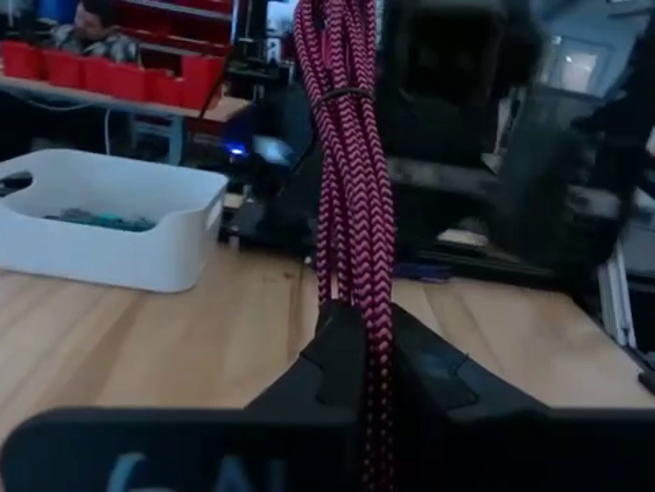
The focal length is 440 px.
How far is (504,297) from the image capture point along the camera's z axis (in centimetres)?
50.5

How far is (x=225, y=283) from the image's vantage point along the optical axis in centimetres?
43.3

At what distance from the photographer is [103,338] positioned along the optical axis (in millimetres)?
329

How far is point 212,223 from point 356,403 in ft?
1.26

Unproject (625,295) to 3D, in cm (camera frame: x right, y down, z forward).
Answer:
(32.1, 5.4, 46.5)

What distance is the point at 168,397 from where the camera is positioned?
0.29 metres

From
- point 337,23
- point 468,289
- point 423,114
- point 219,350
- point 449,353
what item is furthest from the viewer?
point 468,289

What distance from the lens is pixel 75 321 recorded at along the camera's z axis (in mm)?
341

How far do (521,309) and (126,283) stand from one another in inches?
15.95

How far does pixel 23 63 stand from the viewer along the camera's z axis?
6.079 ft

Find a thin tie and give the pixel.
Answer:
[340,94]

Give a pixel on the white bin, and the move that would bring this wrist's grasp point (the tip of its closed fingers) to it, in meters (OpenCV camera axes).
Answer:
[98,235], offset (-0.204, -0.029, 0.263)

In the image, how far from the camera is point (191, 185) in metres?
0.48

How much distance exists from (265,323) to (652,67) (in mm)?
459

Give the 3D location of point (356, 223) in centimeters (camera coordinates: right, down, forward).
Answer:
(0.7, -0.5, 10.8)

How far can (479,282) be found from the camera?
21.01 inches

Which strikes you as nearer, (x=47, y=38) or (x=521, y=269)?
(x=521, y=269)

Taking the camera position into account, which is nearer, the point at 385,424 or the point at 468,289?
the point at 385,424

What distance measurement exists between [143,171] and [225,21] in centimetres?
338.9
